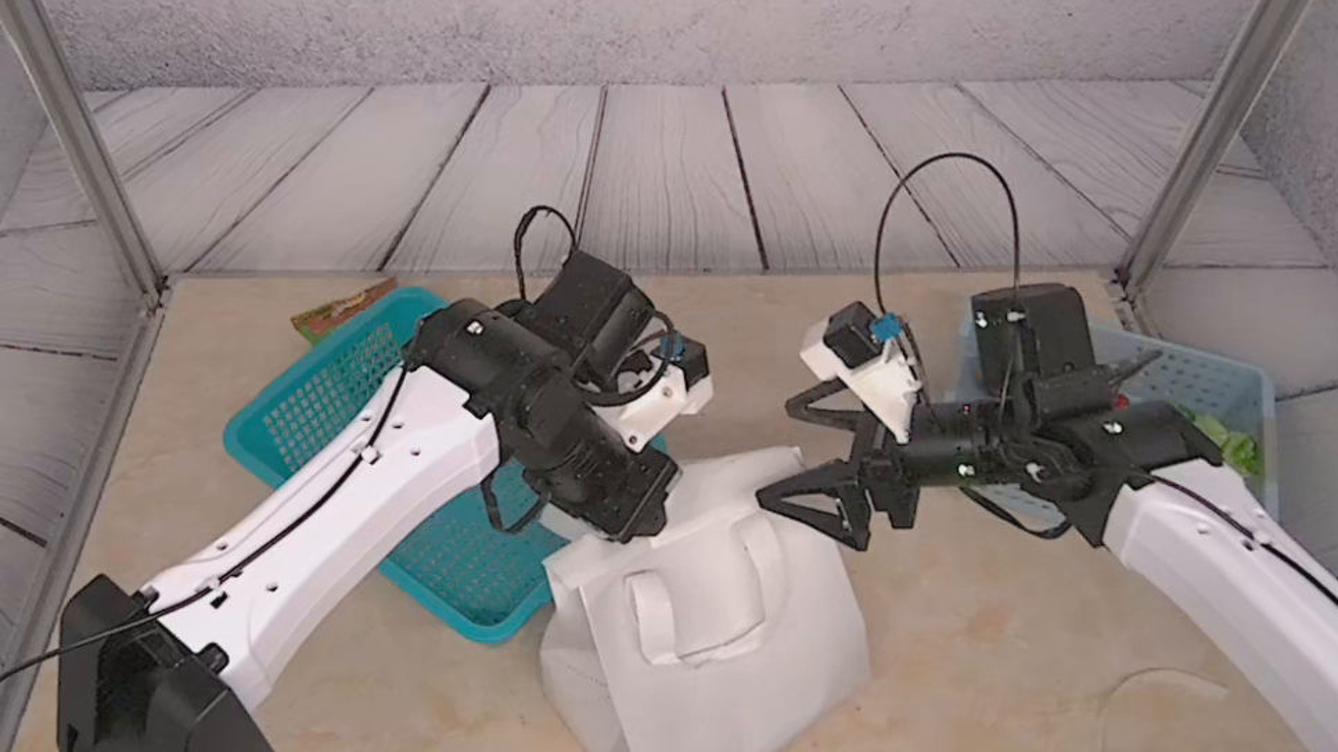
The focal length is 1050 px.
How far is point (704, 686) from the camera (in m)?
0.767
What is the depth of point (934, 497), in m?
1.034
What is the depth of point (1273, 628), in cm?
48.6
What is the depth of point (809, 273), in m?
1.268
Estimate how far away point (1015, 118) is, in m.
1.118
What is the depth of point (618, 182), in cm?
117.1
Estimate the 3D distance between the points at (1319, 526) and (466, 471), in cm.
84.2
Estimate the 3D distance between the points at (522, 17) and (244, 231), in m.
0.439
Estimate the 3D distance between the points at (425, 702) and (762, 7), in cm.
71.7
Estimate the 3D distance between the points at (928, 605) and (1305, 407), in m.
0.416
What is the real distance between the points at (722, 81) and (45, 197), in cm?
70.9
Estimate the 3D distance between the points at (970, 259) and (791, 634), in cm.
64.7
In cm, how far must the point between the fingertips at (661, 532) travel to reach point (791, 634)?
13.9
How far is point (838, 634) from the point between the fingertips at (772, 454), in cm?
16.7
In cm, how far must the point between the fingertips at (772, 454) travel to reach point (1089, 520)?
23.3
